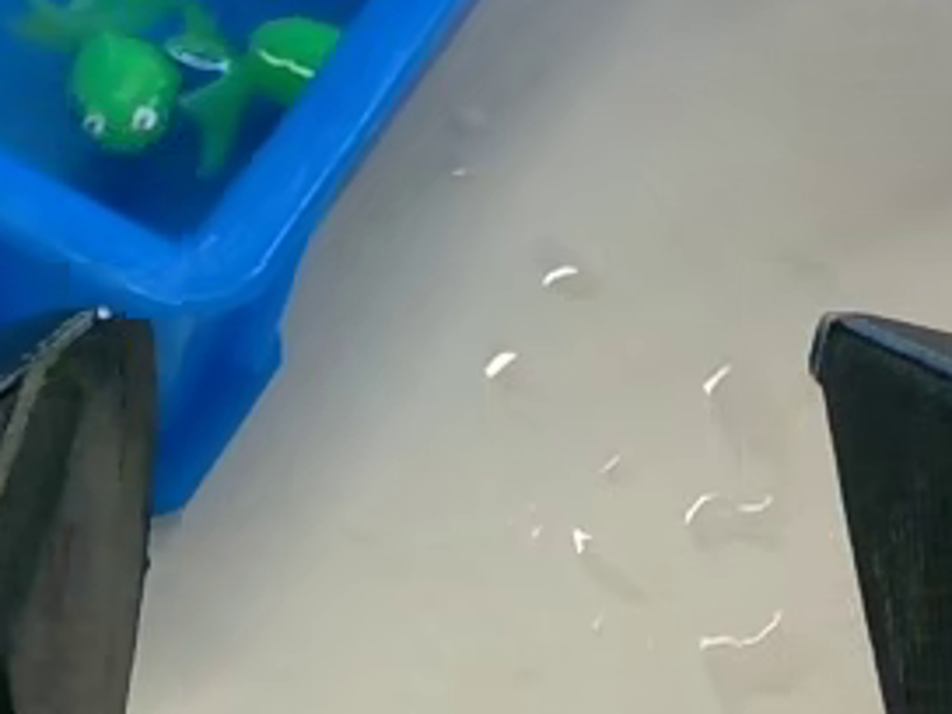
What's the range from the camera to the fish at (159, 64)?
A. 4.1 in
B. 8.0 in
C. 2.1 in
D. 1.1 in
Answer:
B
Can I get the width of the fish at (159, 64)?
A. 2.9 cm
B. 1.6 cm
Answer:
B
